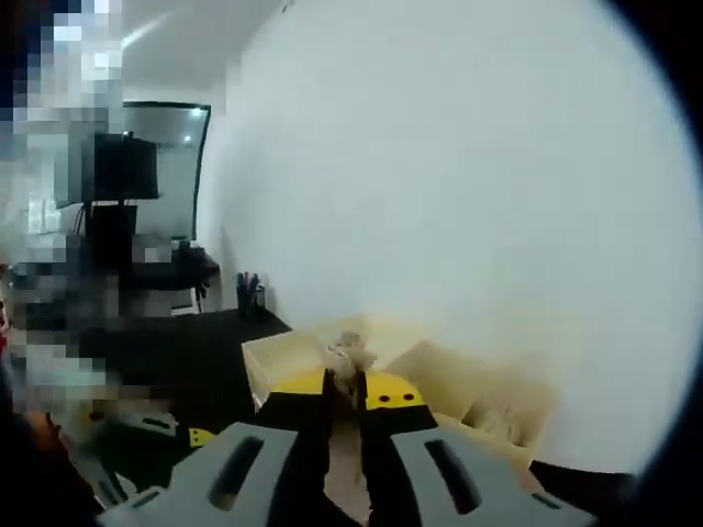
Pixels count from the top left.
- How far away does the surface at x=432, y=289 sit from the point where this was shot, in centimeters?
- About 31.8 cm.
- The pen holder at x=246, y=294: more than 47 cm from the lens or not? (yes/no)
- Yes.
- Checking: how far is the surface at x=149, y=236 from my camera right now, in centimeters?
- About 177.8 cm.
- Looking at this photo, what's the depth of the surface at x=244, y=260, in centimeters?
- About 87.3 cm.
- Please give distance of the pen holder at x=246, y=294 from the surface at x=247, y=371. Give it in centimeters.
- About 40.4 cm.
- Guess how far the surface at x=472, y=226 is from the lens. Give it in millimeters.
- About 267 mm.
